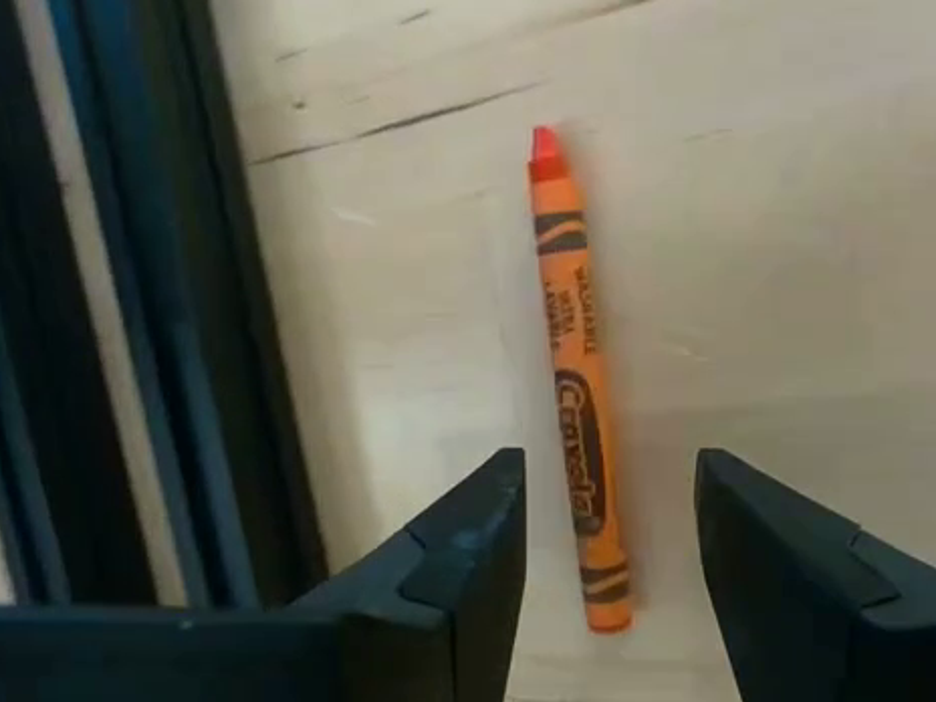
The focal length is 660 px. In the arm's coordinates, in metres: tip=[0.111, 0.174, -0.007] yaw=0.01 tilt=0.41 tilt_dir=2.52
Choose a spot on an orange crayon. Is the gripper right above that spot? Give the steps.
Orange crayon: pixel (575, 404)
Spot straight below the gripper: (619, 482)
Gap right in the picture: about -0.007 m
Gap up in the picture: about 0.013 m
Picture right, in the arm's axes = (cos(yaw), sin(yaw)) = (cos(0.01), sin(0.01)) = (1.000, 0.010)
Picture up, in the arm's axes = (-sin(yaw), cos(yaw)) = (-0.010, 1.000)
Move = gap right * picture right + gap up * picture up = -0.007 * (1.000, 0.010) + 0.013 * (-0.010, 1.000) = (-0.007, 0.013) m
New position = tip + move = (0.111, 0.174) + (-0.007, 0.013) = (0.104, 0.187) m
Distance to move = sqrt((-0.007)^2 + 0.013^2) = 0.015 m
Lined up (within 0.02 m)? 0.015 < 0.02, so yes
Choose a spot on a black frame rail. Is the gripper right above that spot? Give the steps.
Black frame rail: pixel (132, 303)
Spot straight below the gripper: (619, 482)
Gap right in the picture: about -0.093 m
Gap up in the picture: about 0.030 m
Picture right, in the arm's axes = (cos(yaw), sin(yaw)) = (cos(0.01), sin(0.01)) = (1.000, 0.010)
Picture up, in the arm's axes = (-sin(yaw), cos(yaw)) = (-0.010, 1.000)
Move = gap right * picture right + gap up * picture up = -0.093 * (1.000, 0.010) + 0.030 * (-0.010, 1.000) = (-0.093, 0.029) m
New position = tip + move = (0.111, 0.174) + (-0.093, 0.029) = (0.018, 0.203) m
Distance to move = sqrt((-0.093)^2 + 0.029^2) = 0.097 m
Lined up (within 0.02 m)? 0.097 >= 0.02, so no
